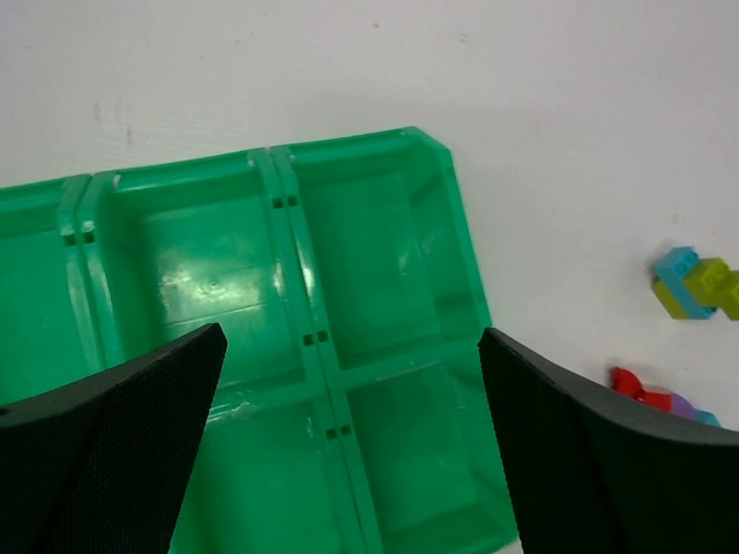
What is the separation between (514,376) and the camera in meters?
0.115

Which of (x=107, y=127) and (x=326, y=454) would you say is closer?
(x=326, y=454)

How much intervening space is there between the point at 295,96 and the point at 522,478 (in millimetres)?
348

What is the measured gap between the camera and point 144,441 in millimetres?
99

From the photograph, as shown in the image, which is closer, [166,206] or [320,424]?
[320,424]

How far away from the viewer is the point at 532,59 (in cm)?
42.8

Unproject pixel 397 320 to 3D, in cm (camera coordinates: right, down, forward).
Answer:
(2.5, 3.4, 37.7)

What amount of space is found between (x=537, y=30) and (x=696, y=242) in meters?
0.268

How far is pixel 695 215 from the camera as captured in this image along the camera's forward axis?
1.509 ft

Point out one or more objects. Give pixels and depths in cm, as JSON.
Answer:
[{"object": "purple brick", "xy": [681, 405], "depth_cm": 37.5}, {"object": "red brick", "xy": [635, 387], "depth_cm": 39.6}, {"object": "bright green tray", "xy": [303, 289], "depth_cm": 28.7}]

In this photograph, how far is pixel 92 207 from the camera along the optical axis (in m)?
0.268

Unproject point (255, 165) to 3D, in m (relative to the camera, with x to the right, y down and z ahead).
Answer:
(-0.078, -0.079, 0.314)

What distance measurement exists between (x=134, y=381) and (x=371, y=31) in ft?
1.265

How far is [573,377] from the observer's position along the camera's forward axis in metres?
0.101

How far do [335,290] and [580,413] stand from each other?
0.970 ft

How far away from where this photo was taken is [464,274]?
1.036 feet

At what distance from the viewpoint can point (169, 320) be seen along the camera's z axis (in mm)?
339

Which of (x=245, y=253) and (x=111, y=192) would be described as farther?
(x=245, y=253)
